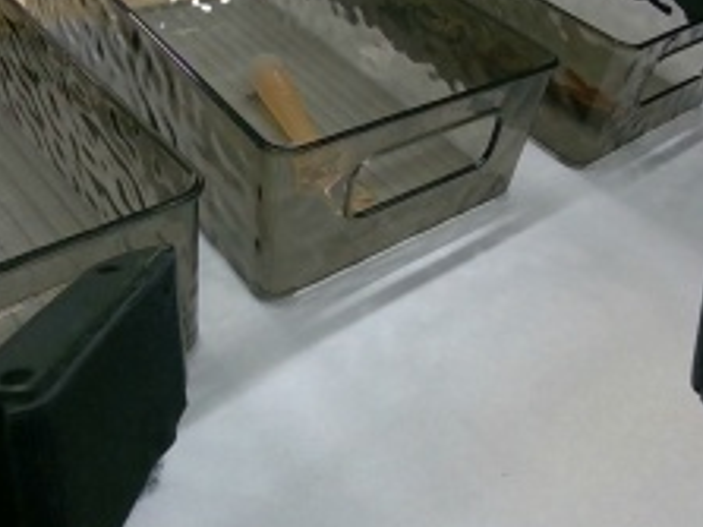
### Give me the depth of the spot at pixel (383, 342). In inches, please.
Approximately 10.7 inches.

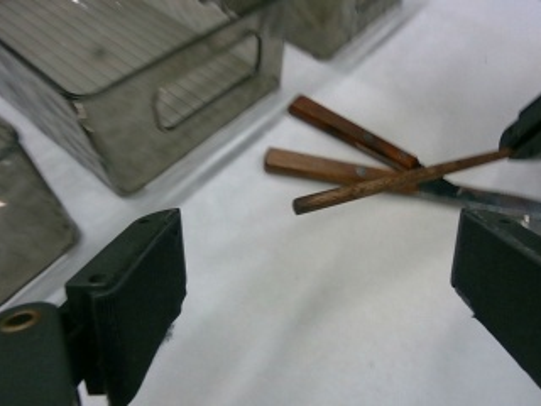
### Give me the depth of the spot at pixel (337, 129). In inches, please.
Approximately 10.0 inches.

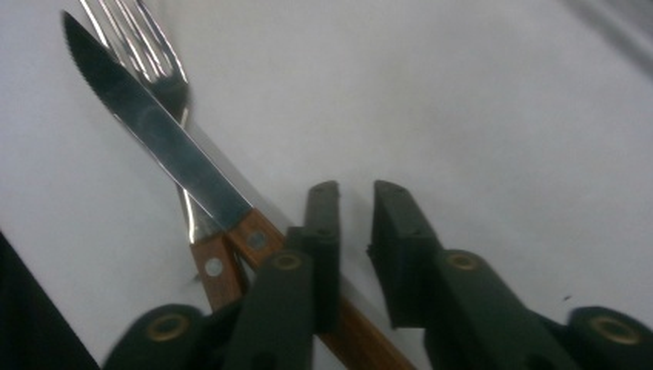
### Give me the depth of the spot at pixel (529, 248). In inches, please.
Approximately 4.6 inches.

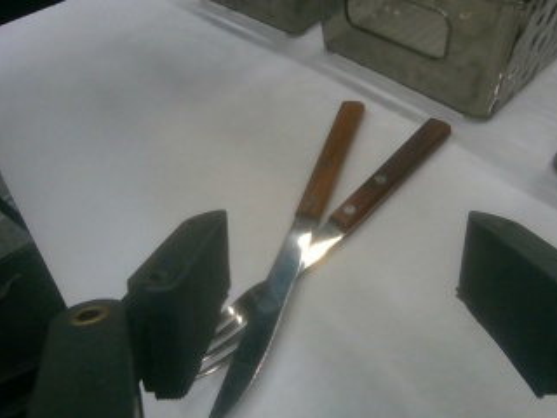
### Give me the depth of the spot at pixel (145, 72). In inches, please.
Approximately 13.2 inches.

